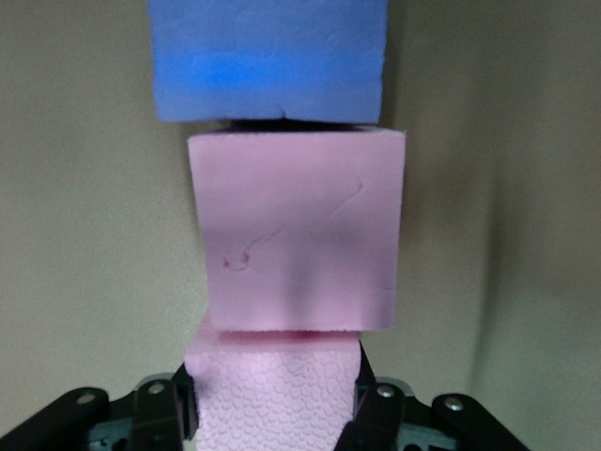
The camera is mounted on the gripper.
How far apart, point to point, are point (24, 210) and the spot located at (273, 394)?
14.2cm
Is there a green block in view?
No, no green block.
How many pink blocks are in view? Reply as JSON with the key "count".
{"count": 2}
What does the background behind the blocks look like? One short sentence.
It's a plain beige-grey surface with some soft shadows.
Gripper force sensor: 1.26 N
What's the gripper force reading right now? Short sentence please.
The gripper force sensor reads 1.26 N.
